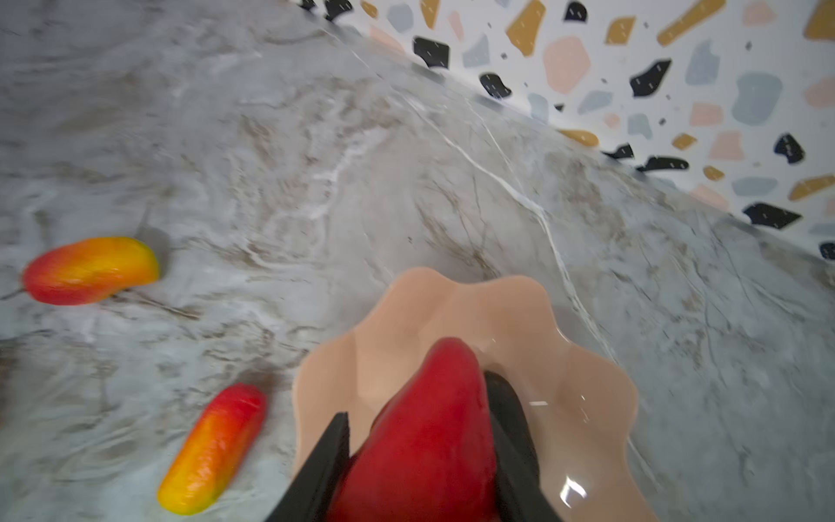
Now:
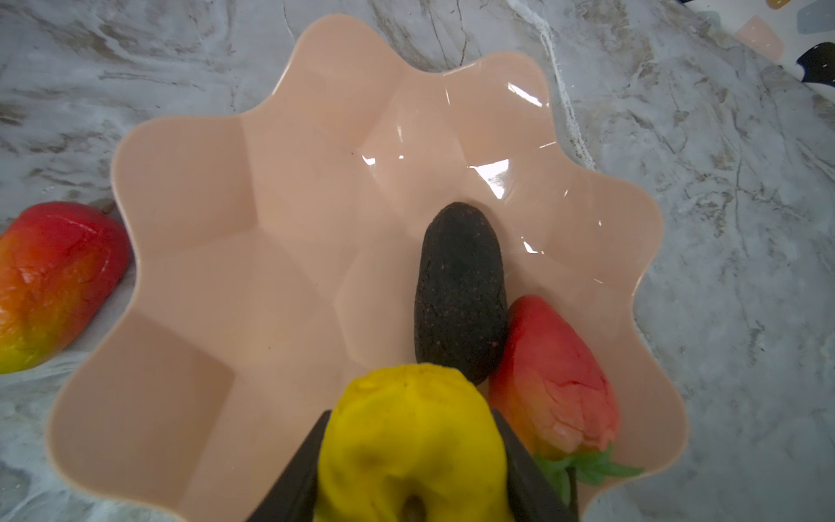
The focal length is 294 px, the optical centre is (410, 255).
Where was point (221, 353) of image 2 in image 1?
hidden
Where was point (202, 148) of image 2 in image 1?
[334, 357]
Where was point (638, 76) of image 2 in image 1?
[614, 240]
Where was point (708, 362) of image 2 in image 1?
[704, 486]
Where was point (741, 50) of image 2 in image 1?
[693, 211]
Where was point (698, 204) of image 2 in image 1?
[676, 342]
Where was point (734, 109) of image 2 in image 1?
[695, 260]
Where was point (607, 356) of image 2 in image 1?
[610, 494]
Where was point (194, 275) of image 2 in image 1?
hidden
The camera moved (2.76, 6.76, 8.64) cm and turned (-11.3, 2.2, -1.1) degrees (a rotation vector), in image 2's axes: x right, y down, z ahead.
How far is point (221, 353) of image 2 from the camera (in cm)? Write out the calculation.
Match in image 1: hidden, so can't triangulate
Estimated depth ≈ 13.5 cm
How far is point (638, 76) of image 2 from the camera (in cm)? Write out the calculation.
Match in image 1: (614, 240)
Lens distortion: small, but non-square pixels can throw off triangulation
Estimated depth ≈ 25.7 cm
